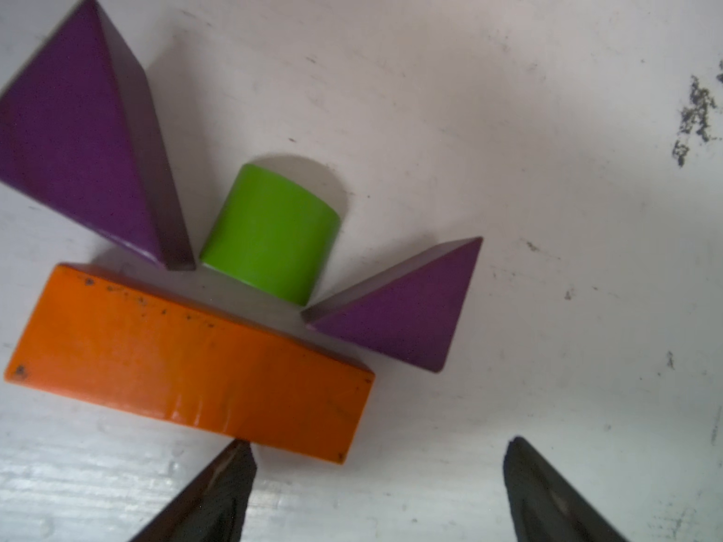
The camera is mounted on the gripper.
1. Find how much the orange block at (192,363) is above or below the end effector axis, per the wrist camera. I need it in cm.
Up 3.0 centimetres.
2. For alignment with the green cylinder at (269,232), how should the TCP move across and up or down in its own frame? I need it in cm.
Left 3.2 centimetres and up 5.9 centimetres.
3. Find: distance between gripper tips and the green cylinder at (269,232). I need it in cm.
7.0 centimetres.
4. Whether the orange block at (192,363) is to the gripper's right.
No.
